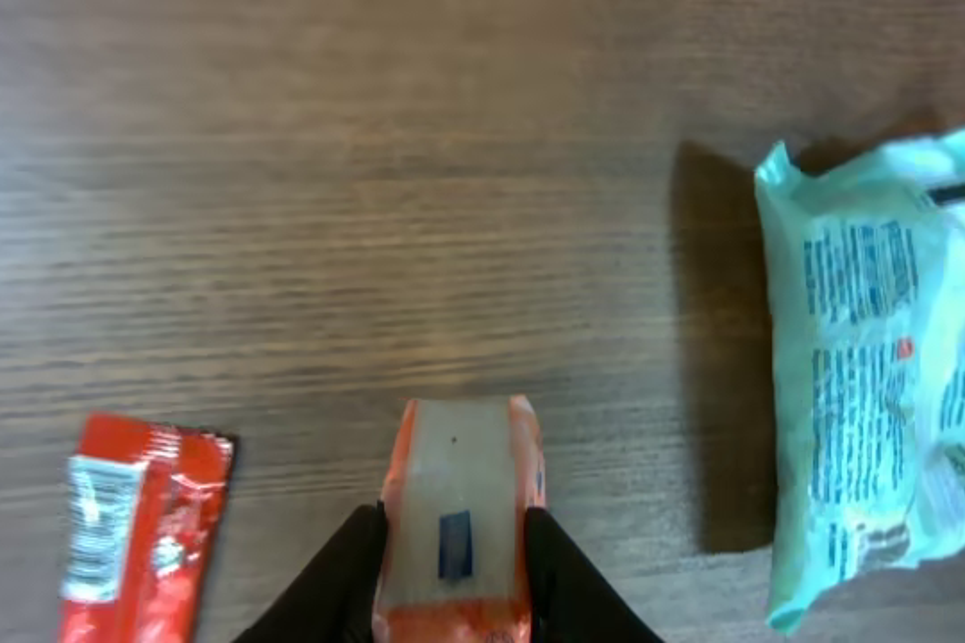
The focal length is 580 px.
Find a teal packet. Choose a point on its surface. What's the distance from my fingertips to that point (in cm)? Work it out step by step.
Where the fingertips would meet: pixel (450, 532), depth ≈ 9.5 cm
Teal packet: pixel (896, 233), depth ≈ 13.4 cm
Ahead = object depth − fingertip depth = 13.4 − 9.5 = 3.9 cm
Right of the fingertips ≈ 10.4 cm
Down from the fingertips ≈ -5.5 cm
Total distance = √(ahead² + right² + down²) = √(3.9² + 10.4² + (-5.5)²) = 12.4 cm
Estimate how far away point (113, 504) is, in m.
0.137
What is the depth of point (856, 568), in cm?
15.0
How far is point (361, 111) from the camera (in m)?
0.135
